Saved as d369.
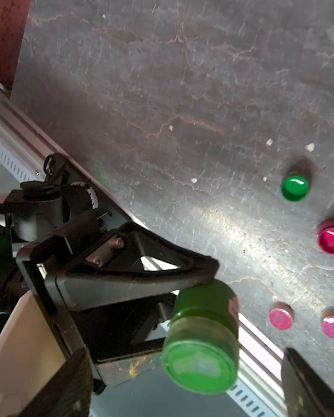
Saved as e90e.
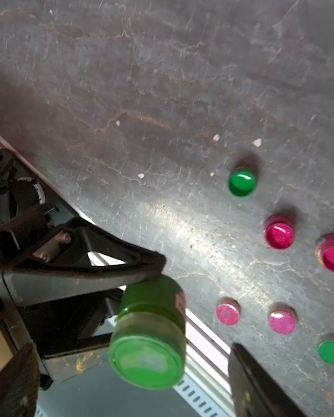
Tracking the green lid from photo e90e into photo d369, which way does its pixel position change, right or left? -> right
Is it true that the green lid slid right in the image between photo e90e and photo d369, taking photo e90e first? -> yes
